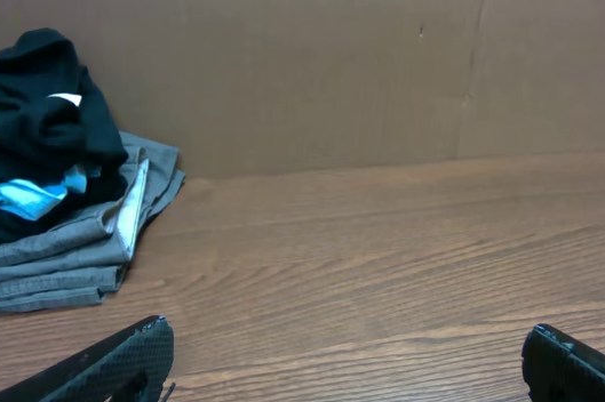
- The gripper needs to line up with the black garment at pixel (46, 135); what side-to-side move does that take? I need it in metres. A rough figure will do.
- For the black garment at pixel (46, 135): 0.27 m to the left.
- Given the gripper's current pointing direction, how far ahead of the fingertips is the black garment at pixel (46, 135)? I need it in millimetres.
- Estimated 245 mm.
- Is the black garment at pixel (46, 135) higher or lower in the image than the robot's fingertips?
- In the image, the black garment at pixel (46, 135) appears higher than the robot's fingertips.
